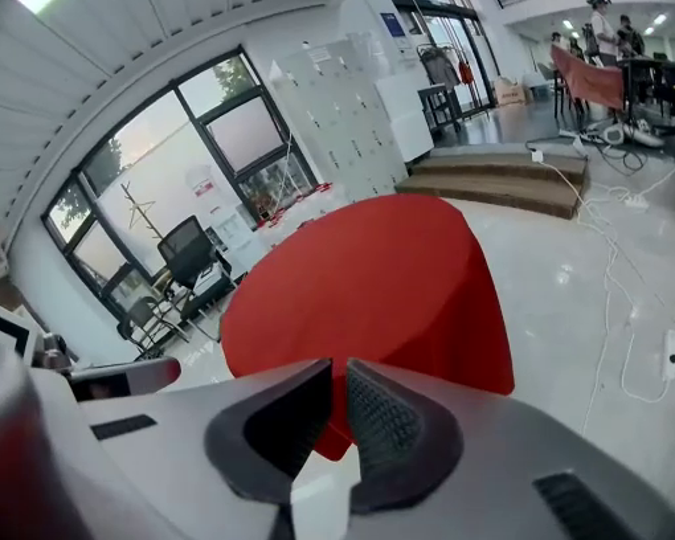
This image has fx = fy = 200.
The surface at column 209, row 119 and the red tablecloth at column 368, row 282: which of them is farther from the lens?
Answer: the surface at column 209, row 119
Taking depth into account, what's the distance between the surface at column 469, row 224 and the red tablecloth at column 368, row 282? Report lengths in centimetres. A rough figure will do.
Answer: 138 centimetres
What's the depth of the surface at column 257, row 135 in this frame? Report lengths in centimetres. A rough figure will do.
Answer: 207 centimetres
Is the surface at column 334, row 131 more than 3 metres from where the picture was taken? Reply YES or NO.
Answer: NO
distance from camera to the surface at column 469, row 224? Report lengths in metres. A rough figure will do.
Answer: 1.25 metres
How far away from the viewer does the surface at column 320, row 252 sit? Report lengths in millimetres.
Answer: 390 millimetres
